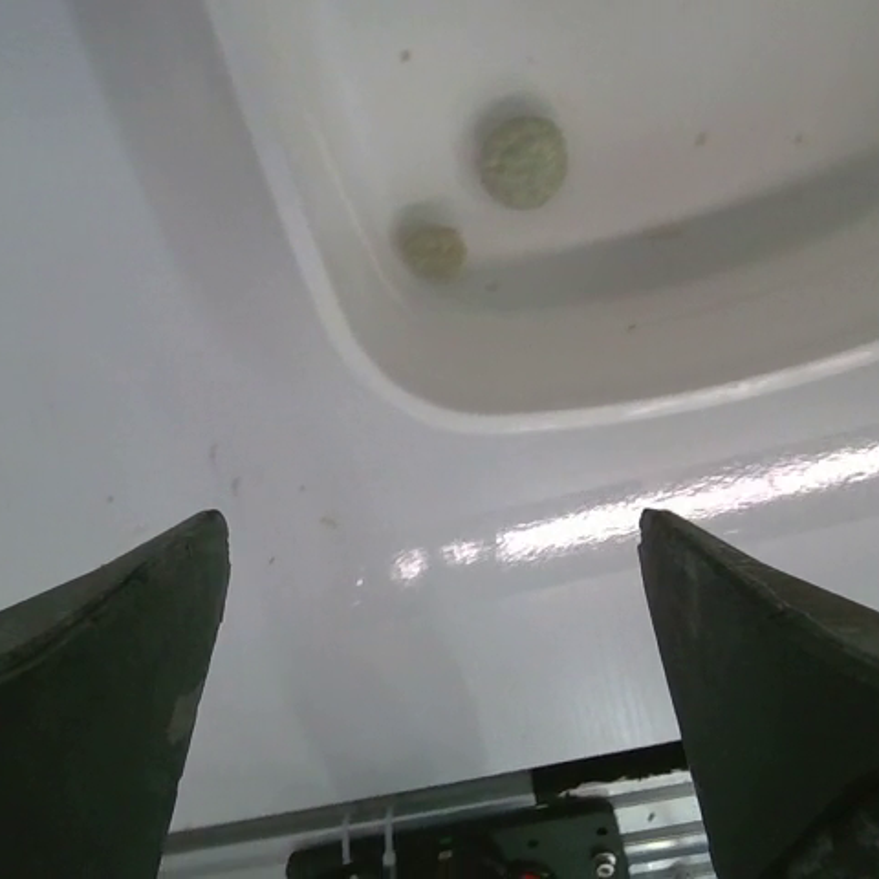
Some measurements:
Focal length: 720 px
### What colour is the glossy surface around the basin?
The surface is white.

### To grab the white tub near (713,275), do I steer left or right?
right

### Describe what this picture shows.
Two dark gripper fingers reach over a glossy white surface with a sunken basin, where two small round greenish pieces lie near one corner.

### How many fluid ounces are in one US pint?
16 US fluid ounces

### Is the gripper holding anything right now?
No, there is nothing between its two fingers.

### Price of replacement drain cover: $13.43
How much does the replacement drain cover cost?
The replacement drain cover costs $13.43.

